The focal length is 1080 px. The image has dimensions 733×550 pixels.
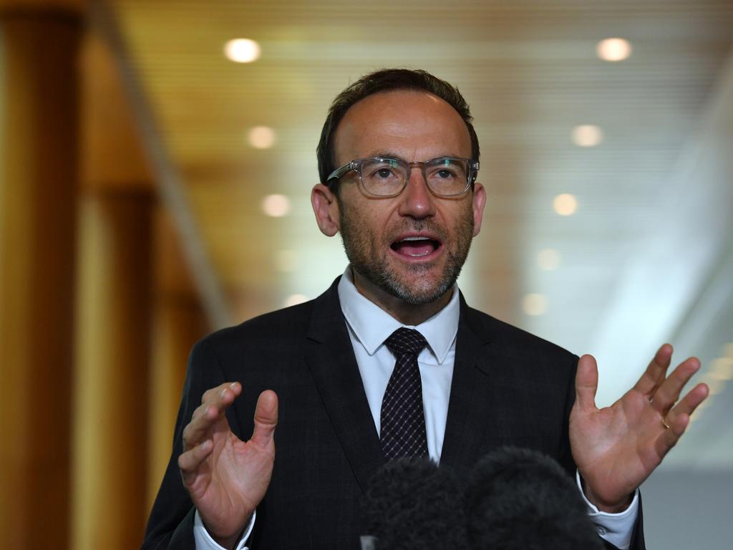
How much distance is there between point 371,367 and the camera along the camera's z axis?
2.11m

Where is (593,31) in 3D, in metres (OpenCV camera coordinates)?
(1.72, -1.85, 8.18)

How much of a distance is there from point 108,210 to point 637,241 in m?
6.61

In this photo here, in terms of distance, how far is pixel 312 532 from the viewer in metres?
1.89

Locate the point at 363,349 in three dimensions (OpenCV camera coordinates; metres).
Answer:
(0.00, 0.15, 2.14)

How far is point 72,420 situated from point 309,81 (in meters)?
3.51

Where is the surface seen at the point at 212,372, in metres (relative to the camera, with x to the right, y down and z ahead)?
(-0.30, 0.19, 2.09)

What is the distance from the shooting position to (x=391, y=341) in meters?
2.12

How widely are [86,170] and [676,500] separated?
8719 millimetres

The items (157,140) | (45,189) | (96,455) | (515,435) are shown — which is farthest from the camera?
(96,455)

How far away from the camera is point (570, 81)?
9.27 metres

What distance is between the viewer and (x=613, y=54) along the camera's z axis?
8602 millimetres

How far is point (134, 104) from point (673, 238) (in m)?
6.89

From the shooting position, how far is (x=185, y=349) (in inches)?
721

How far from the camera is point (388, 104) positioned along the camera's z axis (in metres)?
2.14

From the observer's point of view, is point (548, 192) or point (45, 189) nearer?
point (45, 189)

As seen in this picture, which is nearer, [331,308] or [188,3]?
[331,308]

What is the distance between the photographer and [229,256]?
49.2 ft

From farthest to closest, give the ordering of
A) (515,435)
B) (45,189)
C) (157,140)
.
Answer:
(157,140) > (45,189) > (515,435)

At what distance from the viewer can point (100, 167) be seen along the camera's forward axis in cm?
1174

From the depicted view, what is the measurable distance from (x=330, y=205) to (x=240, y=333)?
13.9 inches

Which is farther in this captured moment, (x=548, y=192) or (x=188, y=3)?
(x=548, y=192)

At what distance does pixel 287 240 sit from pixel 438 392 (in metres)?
12.3
